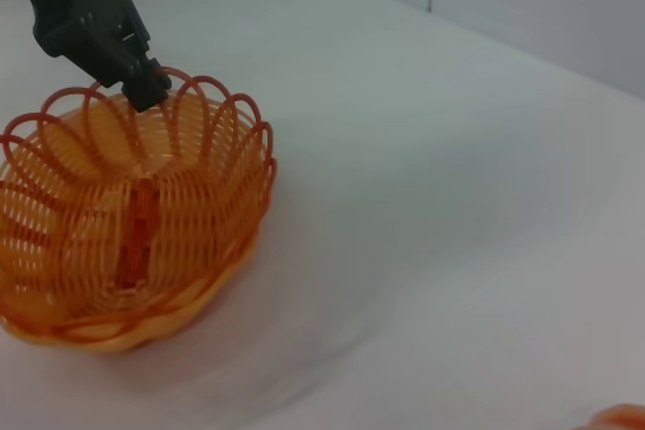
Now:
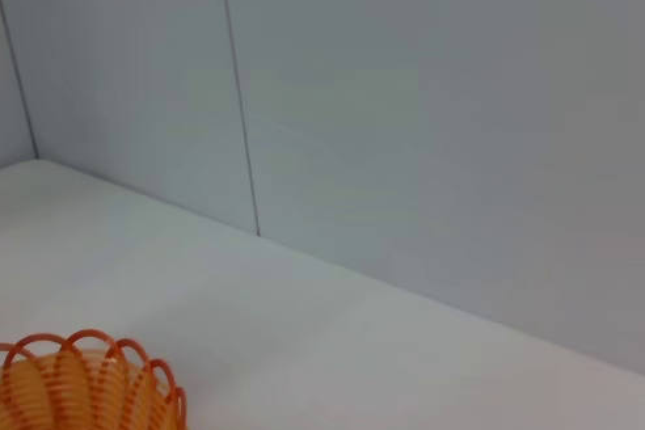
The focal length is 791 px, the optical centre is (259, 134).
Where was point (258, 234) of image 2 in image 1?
[429, 9]
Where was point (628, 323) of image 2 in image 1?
out of view
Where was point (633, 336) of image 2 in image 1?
out of view
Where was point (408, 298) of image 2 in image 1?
[598, 86]
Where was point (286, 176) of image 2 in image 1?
out of view
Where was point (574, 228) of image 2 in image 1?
out of view
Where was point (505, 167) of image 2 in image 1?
out of view
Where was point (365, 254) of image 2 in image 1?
[553, 35]
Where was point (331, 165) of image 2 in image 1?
out of view
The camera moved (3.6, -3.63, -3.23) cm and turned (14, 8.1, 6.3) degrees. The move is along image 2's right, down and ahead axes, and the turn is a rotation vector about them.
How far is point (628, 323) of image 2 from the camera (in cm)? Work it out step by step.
In image 1: out of view, so can't triangulate
Depth by eye ≈ 42.0 cm
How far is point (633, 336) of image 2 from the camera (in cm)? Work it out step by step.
In image 1: out of view, so can't triangulate
Depth by eye ≈ 42.1 cm
